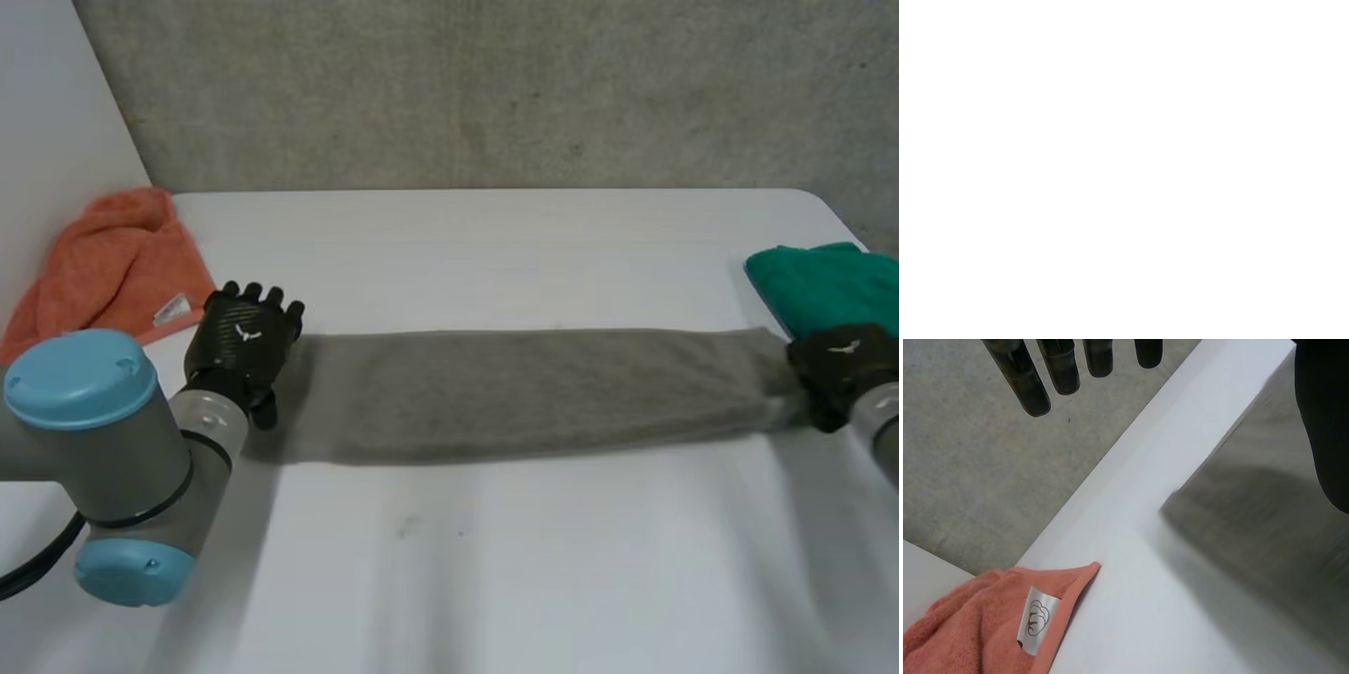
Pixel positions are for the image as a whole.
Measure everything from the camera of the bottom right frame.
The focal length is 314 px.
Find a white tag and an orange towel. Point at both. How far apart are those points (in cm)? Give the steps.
White tag: at (1034, 620), depth ≈ 28.1 cm
Orange towel: at (965, 634), depth ≈ 34.3 cm
Offset in the image plane ≈ 10.9 cm
Depth offset = 34.3 - 28.1 = 6.2 cm
Total distance = √(offset in the image plane² + depth offset²) = √(10.9² + 6.2²) = 12.5 cm
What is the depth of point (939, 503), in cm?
57.9
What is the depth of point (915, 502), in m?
0.566
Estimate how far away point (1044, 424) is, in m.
0.608
